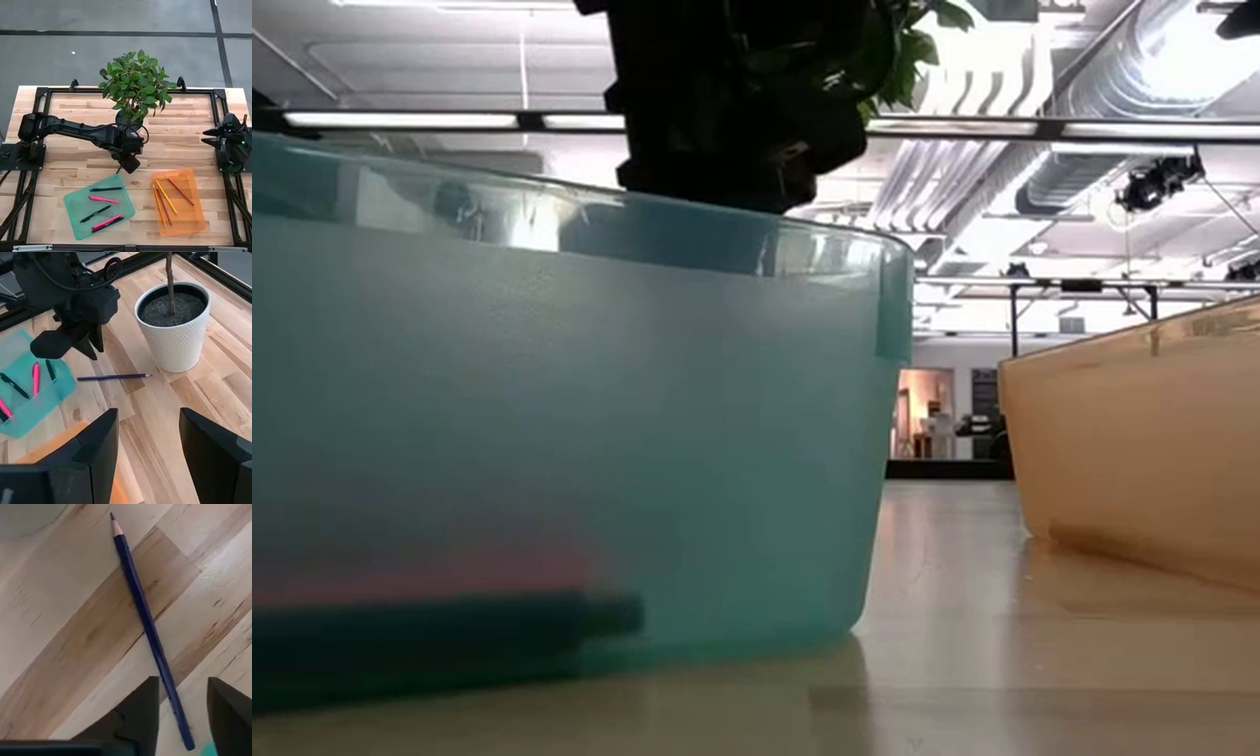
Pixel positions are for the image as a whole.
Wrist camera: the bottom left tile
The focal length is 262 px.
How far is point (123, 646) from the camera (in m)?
0.18
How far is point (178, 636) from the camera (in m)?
0.18
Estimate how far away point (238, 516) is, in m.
0.17
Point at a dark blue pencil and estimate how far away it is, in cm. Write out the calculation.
Pixel: (146, 626)
Endpoints: (110, 513), (190, 749)
Apparent span = √((190 - 110)² + (749 - 513)²) = 249 px
Real span ≈ 17.5 cm
Distance = focal length · real span / apparent span = 262 · 17.5 / 249 = 18.4 cm
